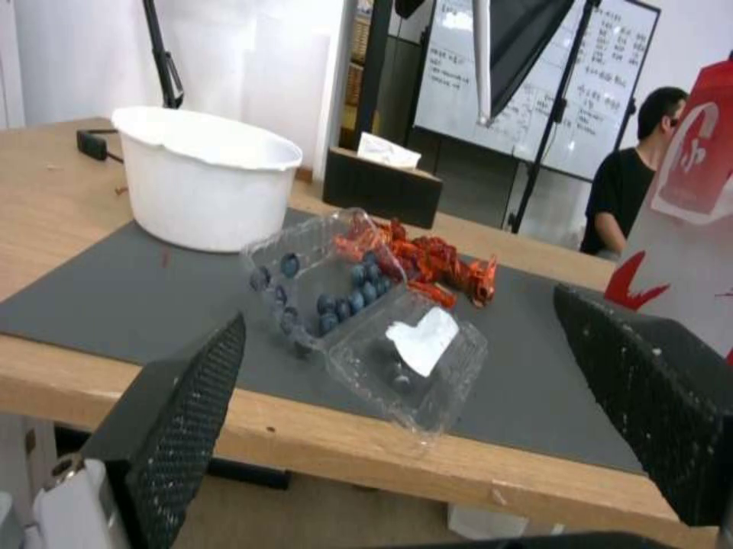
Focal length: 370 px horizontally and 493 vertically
Judge whether the spot at pixel x=68, y=341 lies more than 0.55 m away from the camera.
No.
Judge whether the spot at pixel x=328, y=69 lies more than 0.3 m away from the camera.
Yes.
Judge whether the spot at pixel x=460, y=53 lies more than 4 m away from the camera.
No.
Judge whether the spot at pixel x=440, y=26 lies more than 5.4 m away from the camera.
No.
